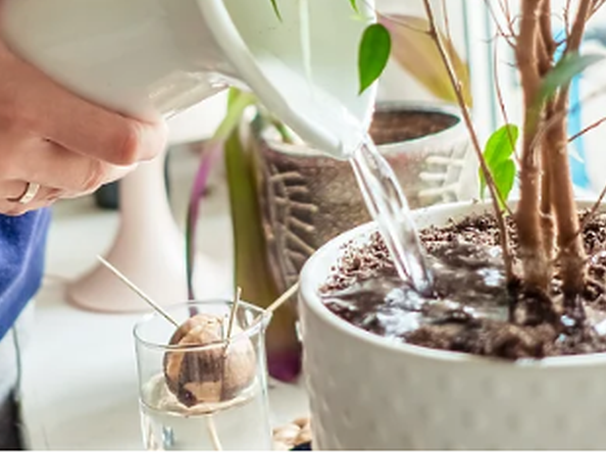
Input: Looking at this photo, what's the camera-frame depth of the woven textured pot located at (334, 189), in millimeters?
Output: 992 mm
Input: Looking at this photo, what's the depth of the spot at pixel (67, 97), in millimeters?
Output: 682 mm
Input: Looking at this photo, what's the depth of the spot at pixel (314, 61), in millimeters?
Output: 698 mm
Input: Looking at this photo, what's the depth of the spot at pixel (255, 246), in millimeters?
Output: 1073 mm
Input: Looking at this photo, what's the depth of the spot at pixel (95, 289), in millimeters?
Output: 1253 mm
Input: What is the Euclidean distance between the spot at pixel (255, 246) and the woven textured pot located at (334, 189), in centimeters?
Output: 10.4 cm
